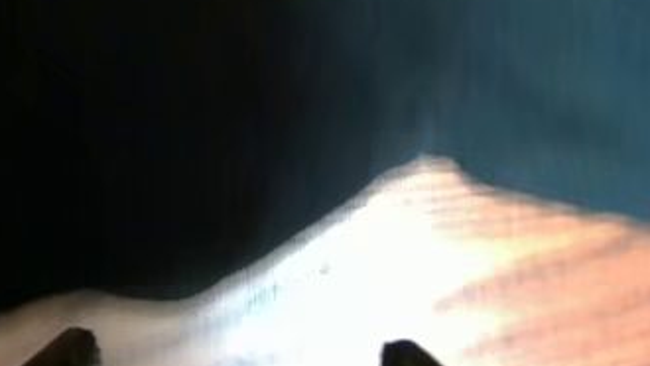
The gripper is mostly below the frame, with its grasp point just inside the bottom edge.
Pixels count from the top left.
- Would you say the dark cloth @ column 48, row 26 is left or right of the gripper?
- left
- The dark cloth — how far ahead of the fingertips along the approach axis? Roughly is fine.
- approximately 4 cm
